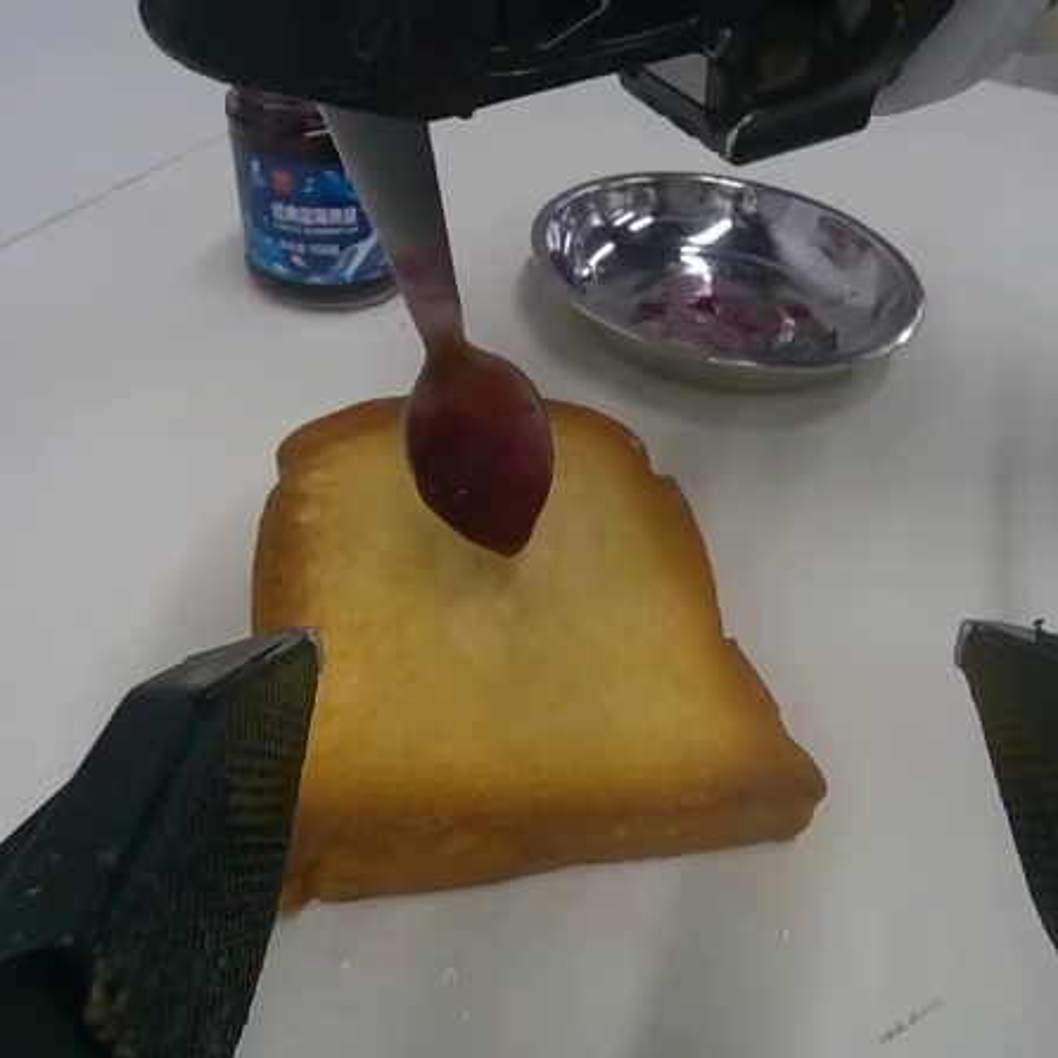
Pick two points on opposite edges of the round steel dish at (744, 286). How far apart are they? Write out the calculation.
Real size ~ 13.4 cm
Edges: (531, 244), (920, 322)
Apparent size = sqrt((920 - 531)**2 + (322 - 244)**2) = 397 px
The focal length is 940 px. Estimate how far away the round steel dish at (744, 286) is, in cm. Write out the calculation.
Depth = focal length * real size / apparent size = 940 * 13.4 / 397 = 31.7 cm
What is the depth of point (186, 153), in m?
0.39
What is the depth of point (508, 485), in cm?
17.4
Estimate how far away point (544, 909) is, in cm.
18.2
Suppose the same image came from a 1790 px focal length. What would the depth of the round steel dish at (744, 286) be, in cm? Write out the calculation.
Depth = focal length * real size / apparent size = 1790 * 13.4 / 397 = 60.4 cm
